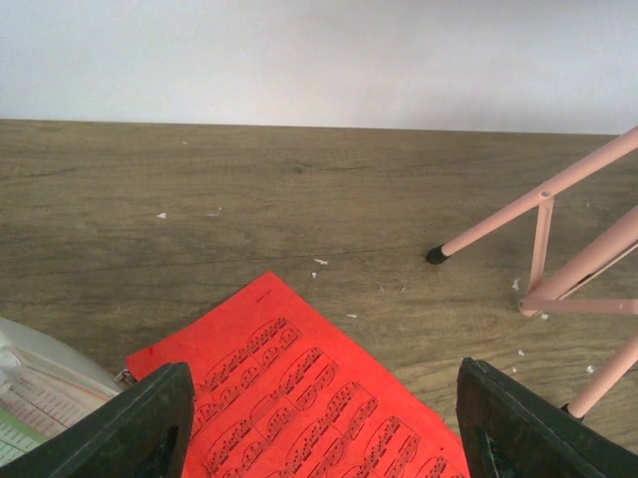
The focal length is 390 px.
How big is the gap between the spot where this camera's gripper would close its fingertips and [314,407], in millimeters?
267

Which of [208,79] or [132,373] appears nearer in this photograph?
[132,373]

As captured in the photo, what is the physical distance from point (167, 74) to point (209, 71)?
5.1 centimetres

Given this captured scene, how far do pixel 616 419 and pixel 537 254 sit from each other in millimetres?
177

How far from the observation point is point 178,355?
1.120 ft

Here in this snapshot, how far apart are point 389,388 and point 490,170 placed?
383 millimetres

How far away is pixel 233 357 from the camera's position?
0.351 metres

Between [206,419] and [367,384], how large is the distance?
14.3cm

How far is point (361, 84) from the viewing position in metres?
0.536

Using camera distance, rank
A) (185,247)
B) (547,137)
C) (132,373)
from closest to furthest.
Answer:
1. (132,373)
2. (185,247)
3. (547,137)

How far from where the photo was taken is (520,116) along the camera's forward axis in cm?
63.5

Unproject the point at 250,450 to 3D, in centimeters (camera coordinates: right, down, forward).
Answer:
(-5.8, 16.6, 30.9)

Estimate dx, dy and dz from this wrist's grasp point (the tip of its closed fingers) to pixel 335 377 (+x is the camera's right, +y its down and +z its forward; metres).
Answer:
(0.011, 0.090, 0.263)

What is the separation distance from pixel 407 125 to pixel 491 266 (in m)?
0.262

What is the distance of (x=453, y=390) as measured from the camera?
370 mm

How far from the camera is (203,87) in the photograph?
500 millimetres

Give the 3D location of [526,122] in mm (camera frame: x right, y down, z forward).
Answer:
(342, -201, 650)

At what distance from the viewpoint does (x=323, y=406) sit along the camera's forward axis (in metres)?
0.341

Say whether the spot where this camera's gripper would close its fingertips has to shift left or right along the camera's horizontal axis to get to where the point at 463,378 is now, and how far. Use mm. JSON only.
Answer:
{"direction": "right", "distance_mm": 32}

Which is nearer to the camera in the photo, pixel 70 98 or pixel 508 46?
pixel 70 98

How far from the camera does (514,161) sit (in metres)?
0.609

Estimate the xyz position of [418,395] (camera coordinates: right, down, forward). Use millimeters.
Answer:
(89, 143, 362)

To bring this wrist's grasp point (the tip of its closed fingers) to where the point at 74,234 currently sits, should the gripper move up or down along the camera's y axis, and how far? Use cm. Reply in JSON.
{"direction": "up", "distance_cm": 4.3}

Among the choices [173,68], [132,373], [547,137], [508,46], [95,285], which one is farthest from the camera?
[547,137]

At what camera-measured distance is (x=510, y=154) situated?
619 millimetres

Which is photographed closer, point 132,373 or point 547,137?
point 132,373

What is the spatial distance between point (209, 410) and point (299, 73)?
41.0 centimetres
